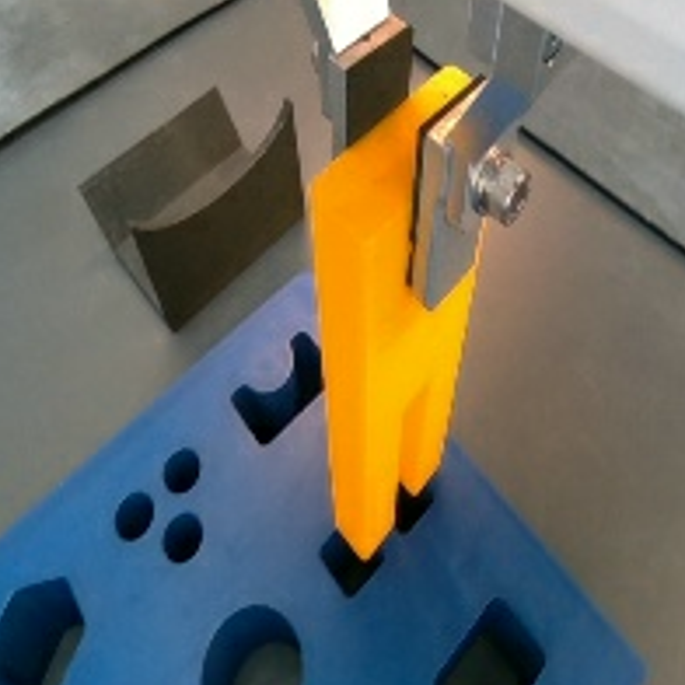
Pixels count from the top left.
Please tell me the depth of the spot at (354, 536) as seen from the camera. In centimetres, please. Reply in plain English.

The distance from the camera to the spot at (354, 536) is 22.1 cm.

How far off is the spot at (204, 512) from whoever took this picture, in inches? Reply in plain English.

The spot at (204, 512) sits 10.3 in from the camera.

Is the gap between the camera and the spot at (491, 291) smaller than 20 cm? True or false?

False.

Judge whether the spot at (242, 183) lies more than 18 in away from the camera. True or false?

False.

